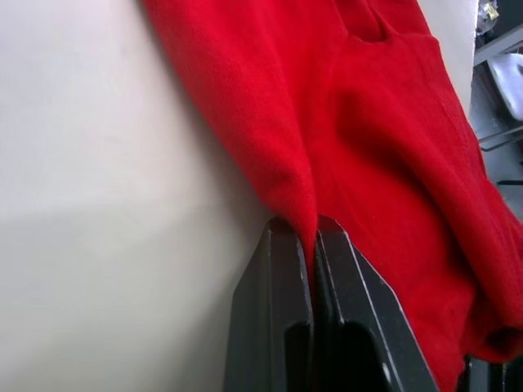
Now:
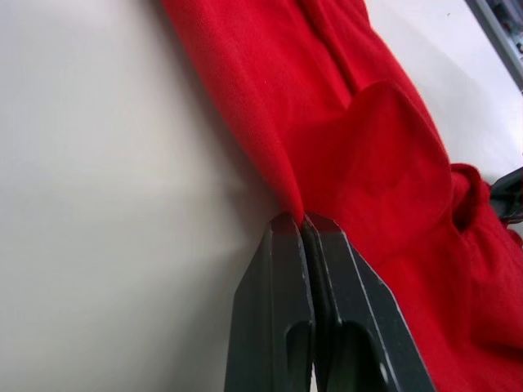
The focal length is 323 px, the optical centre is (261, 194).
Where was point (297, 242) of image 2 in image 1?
on the gripper
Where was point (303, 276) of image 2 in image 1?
on the gripper
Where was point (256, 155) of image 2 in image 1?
moved
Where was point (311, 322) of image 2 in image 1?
on the gripper
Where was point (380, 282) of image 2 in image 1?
on the gripper
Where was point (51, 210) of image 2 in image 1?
out of view
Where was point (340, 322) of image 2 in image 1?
on the gripper
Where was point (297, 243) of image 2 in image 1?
on the gripper
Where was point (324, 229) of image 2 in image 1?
on the gripper
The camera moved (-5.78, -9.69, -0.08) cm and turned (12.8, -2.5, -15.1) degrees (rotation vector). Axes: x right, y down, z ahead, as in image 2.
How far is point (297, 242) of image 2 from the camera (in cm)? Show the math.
In image 1: it moves with the camera, so can't triangulate
Estimated depth ≈ 7.2 cm
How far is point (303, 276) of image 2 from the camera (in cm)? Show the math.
In image 1: it moves with the camera, so can't triangulate
Estimated depth ≈ 6.4 cm
